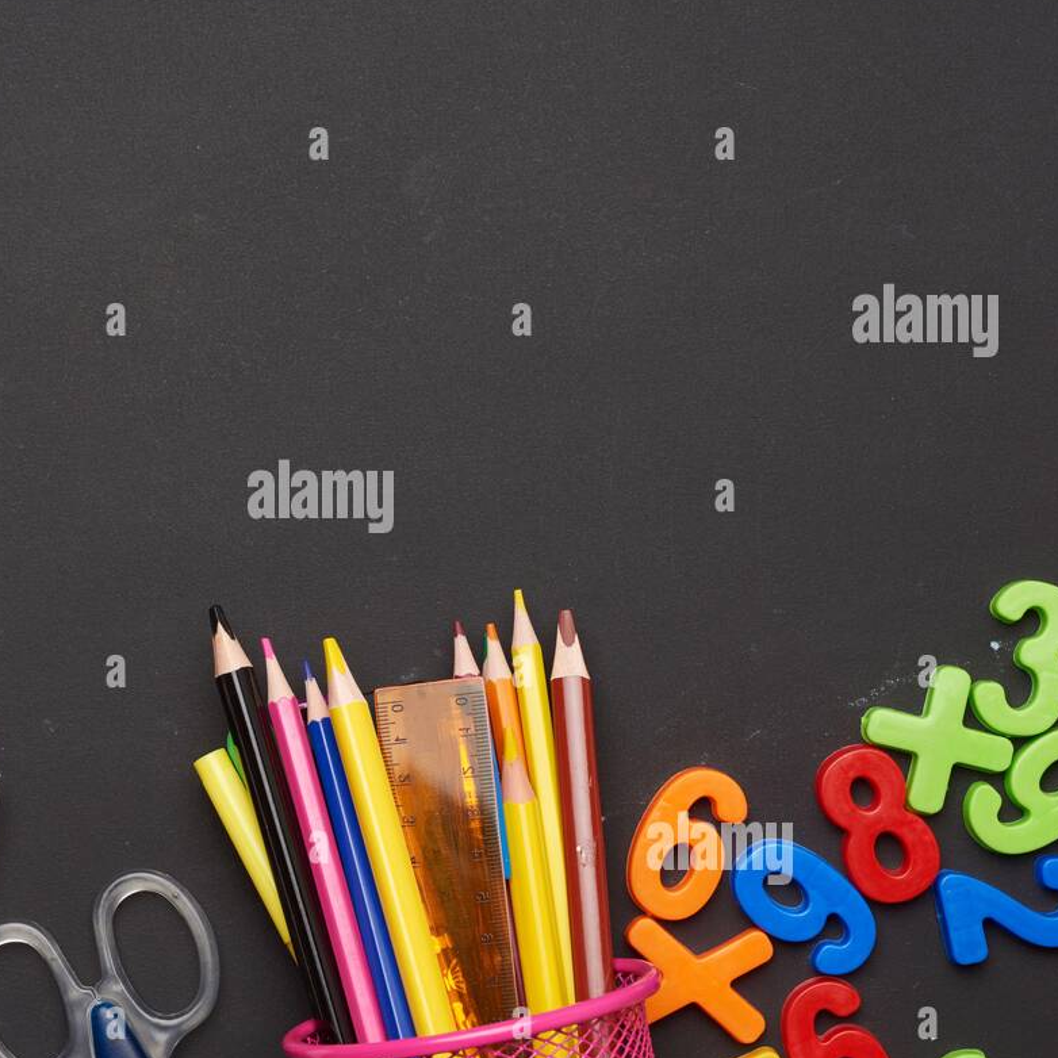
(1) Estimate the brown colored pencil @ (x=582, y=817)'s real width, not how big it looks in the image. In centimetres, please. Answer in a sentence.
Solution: For the brown colored pencil @ (x=582, y=817), the width is 0.9 centimetres.
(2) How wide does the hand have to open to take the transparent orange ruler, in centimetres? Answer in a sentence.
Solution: The width of the transparent orange ruler is 2.0 centimetres.
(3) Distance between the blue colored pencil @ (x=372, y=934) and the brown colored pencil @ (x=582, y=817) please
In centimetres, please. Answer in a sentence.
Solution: Taking depth into account, the blue colored pencil @ (x=372, y=934) and the brown colored pencil @ (x=582, y=817) are 5.3 centimetres apart.
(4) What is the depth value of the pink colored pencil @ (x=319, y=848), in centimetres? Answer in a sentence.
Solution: Relative to the camera, the pink colored pencil @ (x=319, y=848) sits at a depth of 49.8 centimetres.
